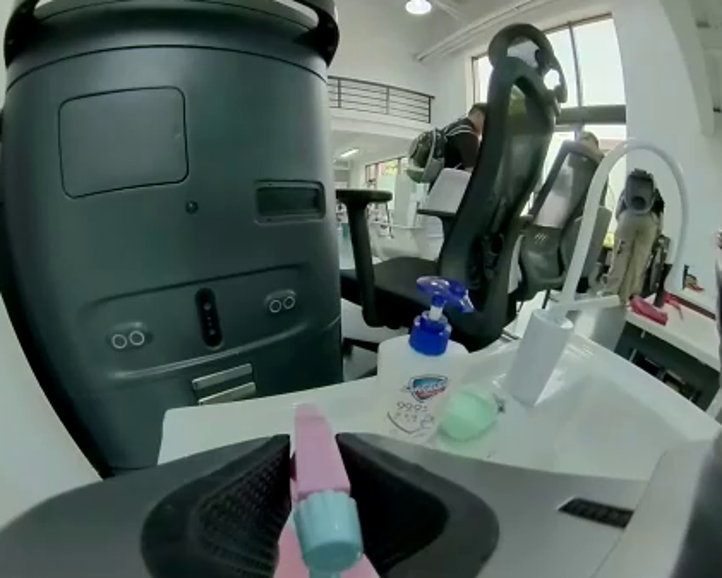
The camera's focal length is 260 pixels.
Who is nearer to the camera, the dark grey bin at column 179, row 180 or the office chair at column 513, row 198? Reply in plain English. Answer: Of the dark grey bin at column 179, row 180 and the office chair at column 513, row 198, the lower depth value goes to the dark grey bin.
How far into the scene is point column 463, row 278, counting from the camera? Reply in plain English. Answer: The range from the camera to point column 463, row 278 is 63.8 centimetres.
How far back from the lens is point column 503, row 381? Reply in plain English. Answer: Point column 503, row 381 appears at a camera distance of 34.6 centimetres.
